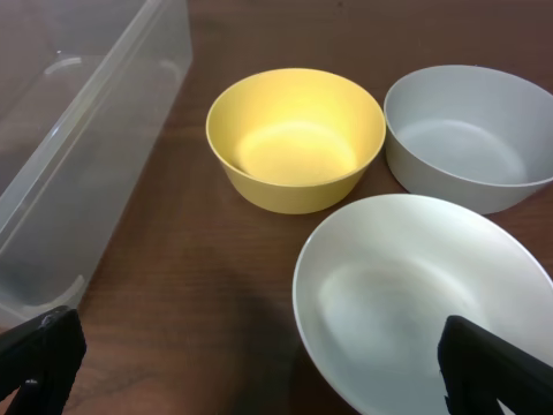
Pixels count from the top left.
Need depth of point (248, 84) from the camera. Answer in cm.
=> 27.7 cm
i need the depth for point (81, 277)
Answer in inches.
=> 8.6 in
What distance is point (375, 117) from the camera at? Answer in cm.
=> 25.6 cm
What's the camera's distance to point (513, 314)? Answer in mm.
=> 192 mm
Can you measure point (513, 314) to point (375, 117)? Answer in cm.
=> 14.1 cm
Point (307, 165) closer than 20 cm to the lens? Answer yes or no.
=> No
